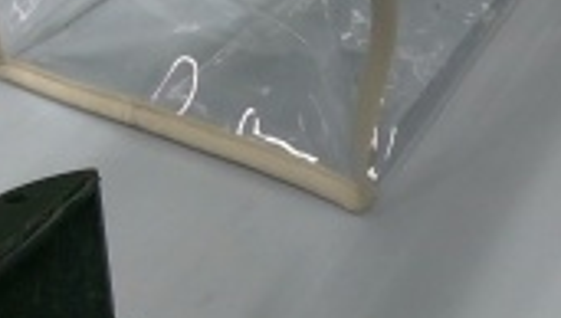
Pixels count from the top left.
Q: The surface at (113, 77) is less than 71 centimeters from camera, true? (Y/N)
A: Y
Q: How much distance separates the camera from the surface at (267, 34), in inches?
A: About 13.5 inches
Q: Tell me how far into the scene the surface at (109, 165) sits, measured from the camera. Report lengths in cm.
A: About 30.1 centimeters
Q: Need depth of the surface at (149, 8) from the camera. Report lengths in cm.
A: About 37.4 centimeters
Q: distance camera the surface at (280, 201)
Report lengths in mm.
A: About 272 millimeters
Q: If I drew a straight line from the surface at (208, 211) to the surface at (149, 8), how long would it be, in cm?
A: About 14.4 centimeters
